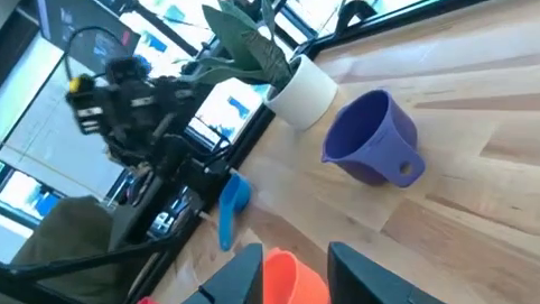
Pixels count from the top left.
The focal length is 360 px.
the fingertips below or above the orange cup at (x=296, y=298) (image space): above
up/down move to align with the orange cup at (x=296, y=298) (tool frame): 12.7cm down
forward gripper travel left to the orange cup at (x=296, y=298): 15.0cm
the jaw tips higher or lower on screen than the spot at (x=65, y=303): higher
